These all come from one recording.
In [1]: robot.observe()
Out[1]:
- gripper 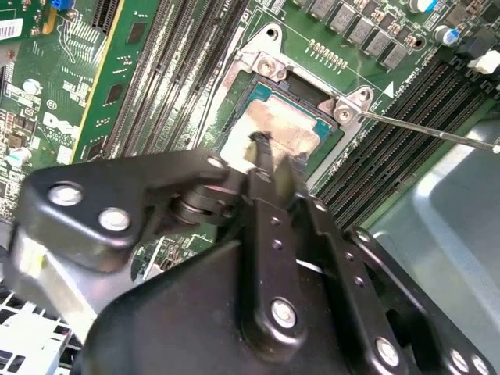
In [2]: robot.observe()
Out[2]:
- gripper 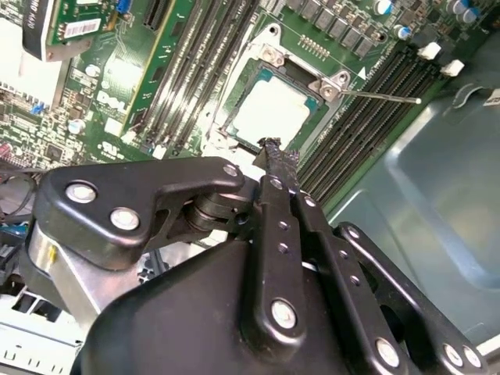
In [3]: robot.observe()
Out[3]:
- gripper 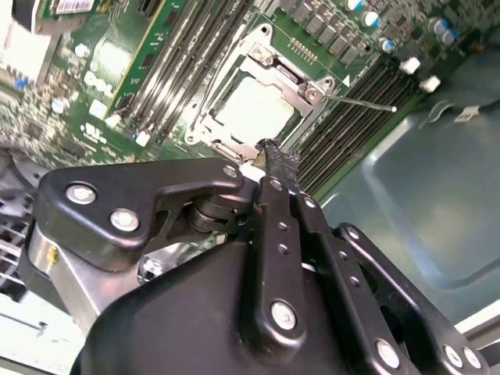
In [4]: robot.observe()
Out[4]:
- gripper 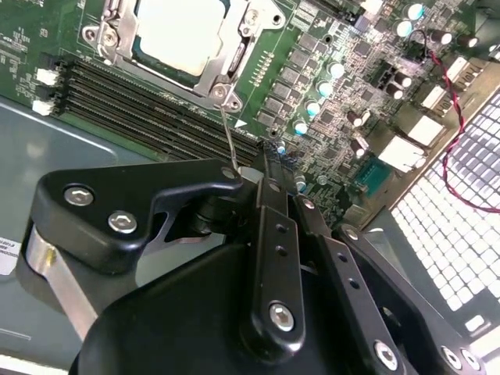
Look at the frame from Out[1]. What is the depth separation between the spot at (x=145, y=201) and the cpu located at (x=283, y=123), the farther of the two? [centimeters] 7.7
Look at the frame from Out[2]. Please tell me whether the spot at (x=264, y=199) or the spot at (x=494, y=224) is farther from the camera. spot at (x=494, y=224)
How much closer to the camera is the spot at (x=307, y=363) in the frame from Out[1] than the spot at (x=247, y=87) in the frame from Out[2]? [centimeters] 14.8
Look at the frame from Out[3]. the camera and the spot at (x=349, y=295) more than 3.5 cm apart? Yes.
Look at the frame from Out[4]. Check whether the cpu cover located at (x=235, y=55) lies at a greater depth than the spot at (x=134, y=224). Yes.
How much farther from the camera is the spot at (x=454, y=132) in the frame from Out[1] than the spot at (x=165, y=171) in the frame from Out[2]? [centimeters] 7.0
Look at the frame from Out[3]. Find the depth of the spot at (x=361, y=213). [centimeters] 21.7
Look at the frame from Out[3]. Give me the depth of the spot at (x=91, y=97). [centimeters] 22.5
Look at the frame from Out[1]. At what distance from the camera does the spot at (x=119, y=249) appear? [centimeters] 6.5
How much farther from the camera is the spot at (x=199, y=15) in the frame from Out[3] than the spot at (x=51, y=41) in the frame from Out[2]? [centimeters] 5.7
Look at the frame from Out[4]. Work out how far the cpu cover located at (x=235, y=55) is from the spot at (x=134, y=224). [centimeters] 13.9
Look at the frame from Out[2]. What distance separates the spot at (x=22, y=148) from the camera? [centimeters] 24.2
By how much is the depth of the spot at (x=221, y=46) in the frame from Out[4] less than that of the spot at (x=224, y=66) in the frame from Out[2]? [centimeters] 2.8
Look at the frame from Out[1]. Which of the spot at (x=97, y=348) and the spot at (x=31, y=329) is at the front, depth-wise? spot at (x=97, y=348)
